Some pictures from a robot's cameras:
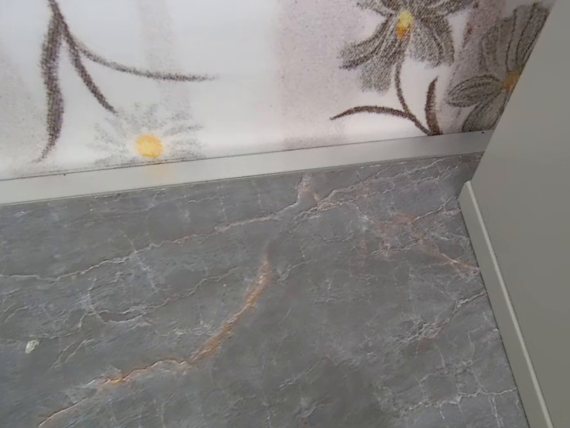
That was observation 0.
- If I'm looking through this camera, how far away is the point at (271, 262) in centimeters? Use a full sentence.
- The point at (271, 262) sits 27.8 cm from the camera.
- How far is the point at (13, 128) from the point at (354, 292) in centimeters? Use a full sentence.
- The Euclidean distance from the point at (13, 128) to the point at (354, 292) measures 25.0 cm.
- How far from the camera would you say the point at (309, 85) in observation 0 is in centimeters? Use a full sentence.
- The z-distance from the camera to the point at (309, 85) in observation 0 is 32.5 cm.
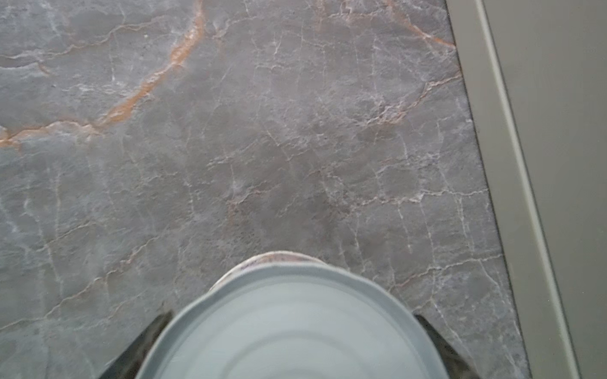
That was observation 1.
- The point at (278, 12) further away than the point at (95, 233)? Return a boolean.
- True
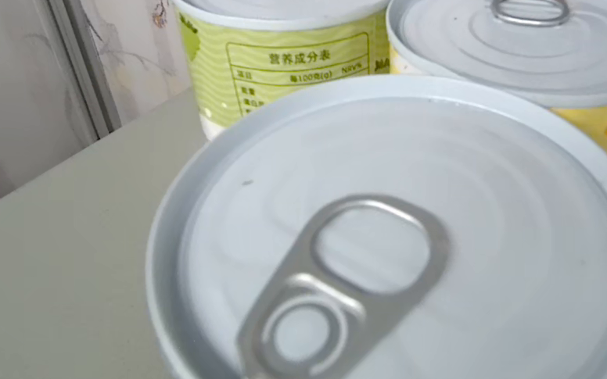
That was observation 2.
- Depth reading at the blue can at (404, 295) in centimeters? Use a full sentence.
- In this image, the depth of the blue can at (404, 295) is roughly 7.3 cm.
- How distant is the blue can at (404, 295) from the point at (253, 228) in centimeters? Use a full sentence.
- From the point at (253, 228) to the blue can at (404, 295) it is 2.6 cm.
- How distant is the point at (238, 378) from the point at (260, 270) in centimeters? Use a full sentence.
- A straight line from the point at (260, 270) to the point at (238, 378) would be 1.5 cm long.
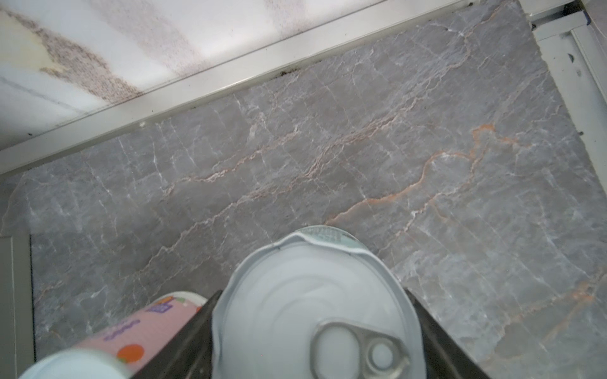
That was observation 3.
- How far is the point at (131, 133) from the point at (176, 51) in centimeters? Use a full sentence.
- Measured in 3D, the distance from the point at (131, 133) to the point at (176, 51) is 7.1 cm.
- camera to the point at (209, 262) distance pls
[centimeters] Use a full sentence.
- From where the picture was taken, the point at (209, 262) is about 14.9 cm away.
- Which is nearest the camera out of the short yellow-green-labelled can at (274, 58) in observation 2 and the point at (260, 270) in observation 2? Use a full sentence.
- Of the short yellow-green-labelled can at (274, 58) in observation 2 and the point at (260, 270) in observation 2, the camera is closer to the point at (260, 270) in observation 2.
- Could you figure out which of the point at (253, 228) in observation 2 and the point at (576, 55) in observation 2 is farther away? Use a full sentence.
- Of the two, the point at (253, 228) in observation 2 and the point at (576, 55) in observation 2, the farther is the point at (576, 55) in observation 2.
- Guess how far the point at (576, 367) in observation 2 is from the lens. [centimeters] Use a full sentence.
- The distance from the camera to the point at (576, 367) in observation 2 comes out to 6.2 cm.
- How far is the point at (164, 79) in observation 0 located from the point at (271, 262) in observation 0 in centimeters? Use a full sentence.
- The actual distance between the point at (164, 79) in observation 0 and the point at (271, 262) in observation 0 is close to 13.5 cm.
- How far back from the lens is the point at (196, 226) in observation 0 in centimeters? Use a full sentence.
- The camera sees the point at (196, 226) in observation 0 at a depth of 29.6 cm.
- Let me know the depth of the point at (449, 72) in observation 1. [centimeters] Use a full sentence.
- The distance from the camera to the point at (449, 72) in observation 1 comes out to 15.7 cm.
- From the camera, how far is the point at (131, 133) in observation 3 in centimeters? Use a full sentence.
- The distance between the lens and the point at (131, 133) in observation 3 is 16.8 cm.
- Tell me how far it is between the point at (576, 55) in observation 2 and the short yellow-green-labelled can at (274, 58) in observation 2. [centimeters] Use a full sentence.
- The point at (576, 55) in observation 2 and the short yellow-green-labelled can at (274, 58) in observation 2 are 7.7 cm apart.
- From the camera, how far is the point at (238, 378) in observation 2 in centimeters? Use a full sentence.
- The estimated depth of the point at (238, 378) in observation 2 from the camera is 6.8 cm.
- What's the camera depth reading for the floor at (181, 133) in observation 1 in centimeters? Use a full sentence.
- Measured from the camera, the floor at (181, 133) in observation 1 is 13.0 cm away.
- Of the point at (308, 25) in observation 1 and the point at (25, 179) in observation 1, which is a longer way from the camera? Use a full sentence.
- Between the point at (308, 25) in observation 1 and the point at (25, 179) in observation 1, the greater distance from the camera belongs to the point at (308, 25) in observation 1.
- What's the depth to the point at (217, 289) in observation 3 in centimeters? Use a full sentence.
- Measured from the camera, the point at (217, 289) in observation 3 is 14.6 cm away.
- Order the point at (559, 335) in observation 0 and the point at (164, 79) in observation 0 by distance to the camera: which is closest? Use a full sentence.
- Of the point at (559, 335) in observation 0 and the point at (164, 79) in observation 0, the shallower in depth is the point at (559, 335) in observation 0.
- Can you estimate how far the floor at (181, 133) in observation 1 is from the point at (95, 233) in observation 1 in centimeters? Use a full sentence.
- A string stretched from the point at (95, 233) in observation 1 to the floor at (181, 133) in observation 1 would measure 5.3 cm.
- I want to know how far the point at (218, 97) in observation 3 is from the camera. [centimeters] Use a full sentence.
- The camera is separated from the point at (218, 97) in observation 3 by 17.4 cm.
